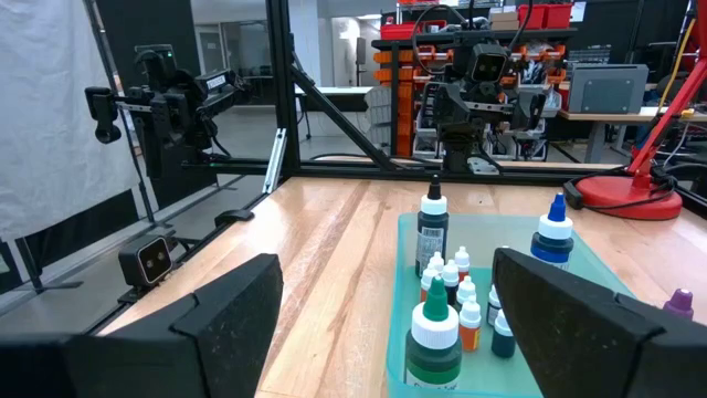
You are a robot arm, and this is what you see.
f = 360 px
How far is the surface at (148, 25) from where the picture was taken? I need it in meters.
About 2.335 m.
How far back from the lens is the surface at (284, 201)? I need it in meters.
About 0.660 m.
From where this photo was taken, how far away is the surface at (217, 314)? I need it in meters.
About 0.065 m.
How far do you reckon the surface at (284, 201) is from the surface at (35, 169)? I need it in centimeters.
About 188.1 cm.
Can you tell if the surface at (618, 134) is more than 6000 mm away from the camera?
No.
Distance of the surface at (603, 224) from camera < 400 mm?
No.
